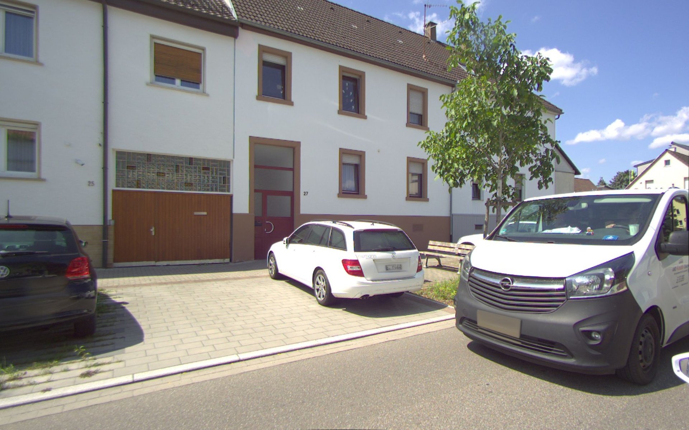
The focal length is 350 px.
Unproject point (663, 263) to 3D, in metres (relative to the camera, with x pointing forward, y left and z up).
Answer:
(3.68, -3.29, -0.46)

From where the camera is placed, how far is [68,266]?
160 inches

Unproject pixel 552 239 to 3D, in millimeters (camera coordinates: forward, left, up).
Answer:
(4287, -2494, -253)

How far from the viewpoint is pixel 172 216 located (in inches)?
419

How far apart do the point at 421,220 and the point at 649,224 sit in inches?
440

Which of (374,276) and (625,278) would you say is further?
(374,276)

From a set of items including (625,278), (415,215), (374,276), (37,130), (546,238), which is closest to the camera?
(625,278)

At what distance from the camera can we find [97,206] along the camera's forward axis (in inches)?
377

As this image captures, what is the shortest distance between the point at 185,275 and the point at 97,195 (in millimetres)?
3646

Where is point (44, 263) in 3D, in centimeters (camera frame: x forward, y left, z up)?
(387, 331, -49)

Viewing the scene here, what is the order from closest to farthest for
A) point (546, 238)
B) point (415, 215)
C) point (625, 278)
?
point (625, 278) < point (546, 238) < point (415, 215)

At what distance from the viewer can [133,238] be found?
10143 mm

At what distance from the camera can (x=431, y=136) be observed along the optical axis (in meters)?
8.30

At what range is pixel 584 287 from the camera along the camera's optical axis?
3.48 m

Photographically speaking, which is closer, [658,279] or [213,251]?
[658,279]

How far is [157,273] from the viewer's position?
8696mm

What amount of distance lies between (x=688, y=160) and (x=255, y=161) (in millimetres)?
55277

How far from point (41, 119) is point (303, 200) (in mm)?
7448

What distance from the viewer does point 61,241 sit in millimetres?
4018

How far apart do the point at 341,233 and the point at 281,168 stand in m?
8.11

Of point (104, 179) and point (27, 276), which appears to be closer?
point (27, 276)

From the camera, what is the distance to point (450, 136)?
8.34m

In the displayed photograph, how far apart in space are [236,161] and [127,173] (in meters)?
3.07
